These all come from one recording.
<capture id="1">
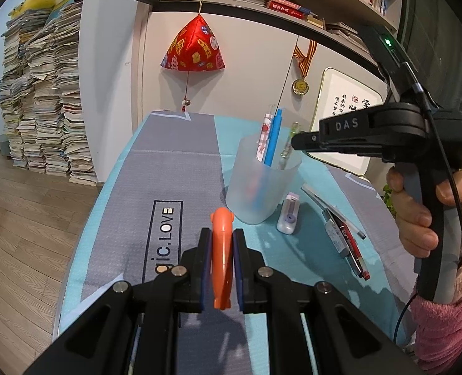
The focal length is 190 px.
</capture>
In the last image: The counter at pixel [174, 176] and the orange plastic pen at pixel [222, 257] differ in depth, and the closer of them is the orange plastic pen.
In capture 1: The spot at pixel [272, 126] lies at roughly 22.9 cm from the camera.
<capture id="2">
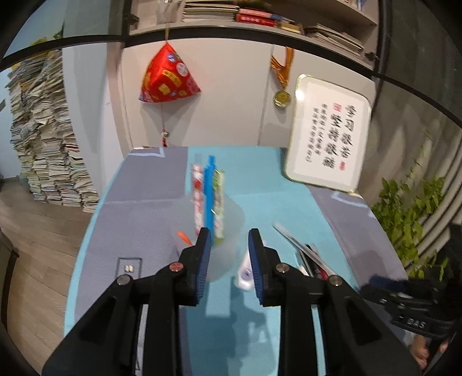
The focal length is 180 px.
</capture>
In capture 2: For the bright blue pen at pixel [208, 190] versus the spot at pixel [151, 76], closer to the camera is the bright blue pen at pixel [208, 190].
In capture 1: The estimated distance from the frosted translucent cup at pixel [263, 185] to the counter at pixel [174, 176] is 14.8 cm.
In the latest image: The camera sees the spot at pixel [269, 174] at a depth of 38.5 cm.
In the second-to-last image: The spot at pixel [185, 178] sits 28.9 cm from the camera.
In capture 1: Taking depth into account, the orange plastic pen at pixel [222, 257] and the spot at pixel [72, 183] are 115.4 cm apart.
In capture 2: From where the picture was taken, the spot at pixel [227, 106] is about 58.1 cm away.
